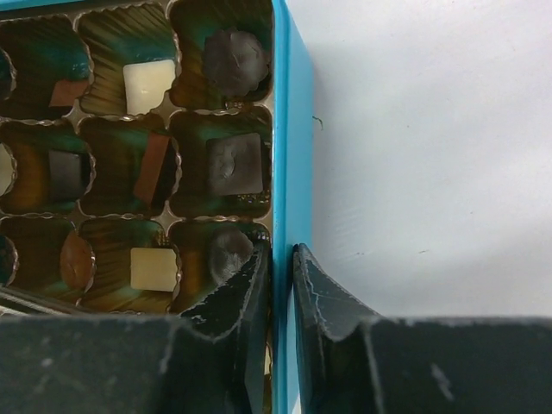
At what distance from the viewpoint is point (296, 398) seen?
0.484ft

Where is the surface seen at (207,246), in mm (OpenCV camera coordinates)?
(-32, 18, 174)

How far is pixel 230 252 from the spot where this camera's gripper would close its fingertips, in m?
0.03

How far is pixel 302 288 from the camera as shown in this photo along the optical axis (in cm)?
9.7

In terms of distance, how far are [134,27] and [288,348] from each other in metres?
0.15

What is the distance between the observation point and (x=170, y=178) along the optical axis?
0.576ft

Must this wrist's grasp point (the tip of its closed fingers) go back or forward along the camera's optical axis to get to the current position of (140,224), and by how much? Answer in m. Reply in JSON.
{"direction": "forward", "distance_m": 0.036}

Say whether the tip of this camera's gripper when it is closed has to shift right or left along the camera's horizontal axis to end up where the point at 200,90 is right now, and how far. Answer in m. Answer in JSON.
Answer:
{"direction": "left", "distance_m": 0.036}

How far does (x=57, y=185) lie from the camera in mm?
186

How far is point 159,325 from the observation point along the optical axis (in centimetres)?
3.5

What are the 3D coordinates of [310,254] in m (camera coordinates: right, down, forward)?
(0.011, 0.016, 0.124)

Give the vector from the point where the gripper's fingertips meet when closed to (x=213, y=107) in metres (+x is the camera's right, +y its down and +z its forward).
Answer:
(-0.030, -0.062, 0.019)

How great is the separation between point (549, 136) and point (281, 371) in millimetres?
164

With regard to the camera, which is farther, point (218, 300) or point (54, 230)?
point (54, 230)

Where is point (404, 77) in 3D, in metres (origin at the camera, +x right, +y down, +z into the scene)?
(0.065, -0.065, 0.185)

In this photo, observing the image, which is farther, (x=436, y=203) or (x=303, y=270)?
(x=436, y=203)

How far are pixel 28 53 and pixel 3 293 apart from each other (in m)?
0.11

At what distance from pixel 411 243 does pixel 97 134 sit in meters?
0.16

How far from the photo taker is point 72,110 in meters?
0.17

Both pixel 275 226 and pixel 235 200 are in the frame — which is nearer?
pixel 275 226

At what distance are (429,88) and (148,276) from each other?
169 mm

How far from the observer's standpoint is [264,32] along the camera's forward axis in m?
0.15

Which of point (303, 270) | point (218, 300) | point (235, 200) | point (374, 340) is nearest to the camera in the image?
point (374, 340)

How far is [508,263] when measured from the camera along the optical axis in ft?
0.59

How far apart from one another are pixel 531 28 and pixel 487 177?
73 mm

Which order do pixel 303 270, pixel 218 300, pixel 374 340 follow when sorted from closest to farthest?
pixel 374 340 → pixel 218 300 → pixel 303 270

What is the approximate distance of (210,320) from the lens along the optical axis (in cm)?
7.5
